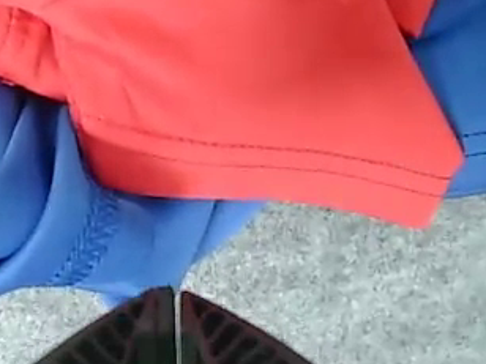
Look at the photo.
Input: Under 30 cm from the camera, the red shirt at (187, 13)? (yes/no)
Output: Yes
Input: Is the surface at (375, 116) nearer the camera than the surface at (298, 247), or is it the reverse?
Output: The surface at (375, 116) is nearer.
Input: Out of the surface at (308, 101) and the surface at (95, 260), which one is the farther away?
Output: The surface at (308, 101) is deeper.
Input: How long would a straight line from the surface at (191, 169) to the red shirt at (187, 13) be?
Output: Close to 3.8 cm.
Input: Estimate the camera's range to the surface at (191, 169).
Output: I'd estimate 17.4 cm.
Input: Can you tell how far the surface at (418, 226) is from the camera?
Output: Maybe 21.0 cm.
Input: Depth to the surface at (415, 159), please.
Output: It's roughly 19.8 cm from the lens.
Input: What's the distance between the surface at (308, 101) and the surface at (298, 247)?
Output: I'd say 5.9 cm.
